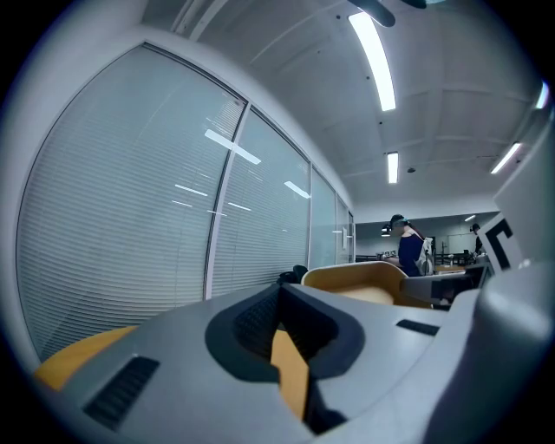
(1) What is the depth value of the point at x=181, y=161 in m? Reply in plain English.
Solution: Roughly 0.54 m.
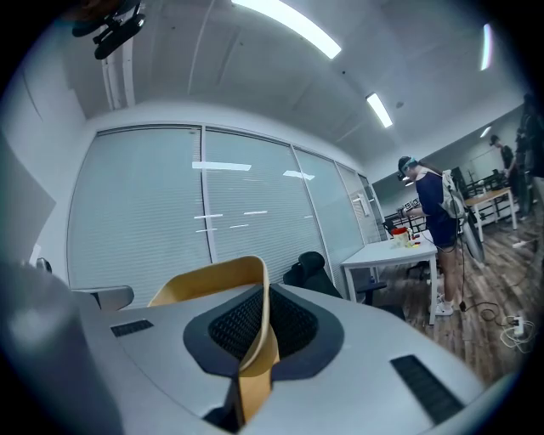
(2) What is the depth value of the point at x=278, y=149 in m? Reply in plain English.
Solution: Roughly 1.32 m.
